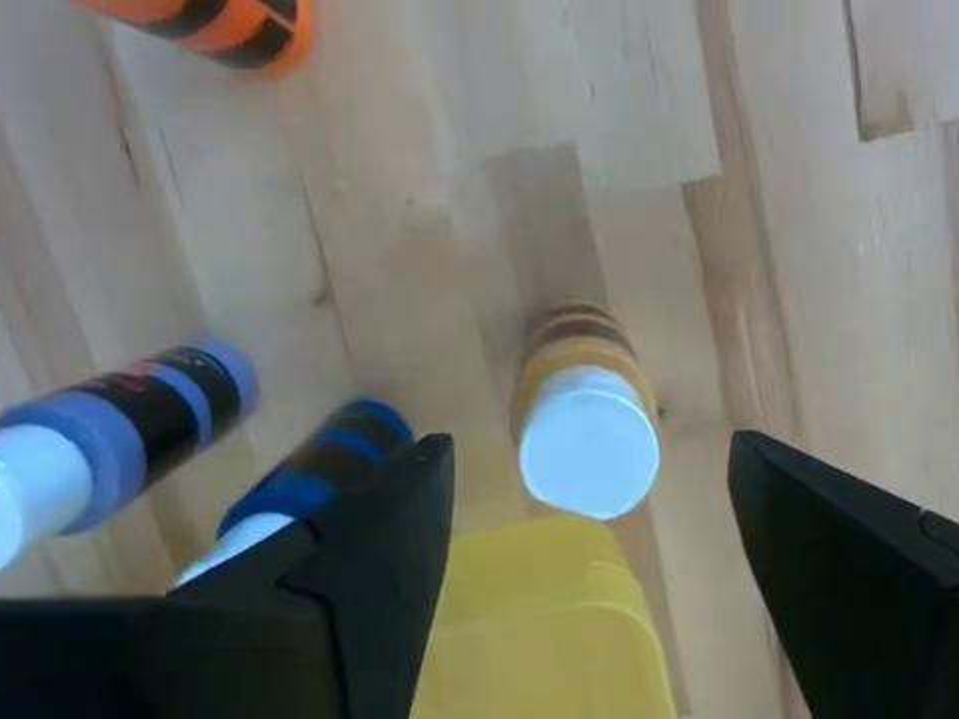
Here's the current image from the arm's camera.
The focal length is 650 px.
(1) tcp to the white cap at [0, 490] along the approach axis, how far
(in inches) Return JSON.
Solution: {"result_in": 0.6}
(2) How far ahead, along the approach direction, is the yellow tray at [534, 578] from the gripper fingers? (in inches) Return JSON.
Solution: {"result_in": 2.3}
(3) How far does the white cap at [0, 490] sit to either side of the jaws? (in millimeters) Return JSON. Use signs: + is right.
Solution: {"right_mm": -121}
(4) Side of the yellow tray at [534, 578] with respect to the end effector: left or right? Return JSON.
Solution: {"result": "left"}
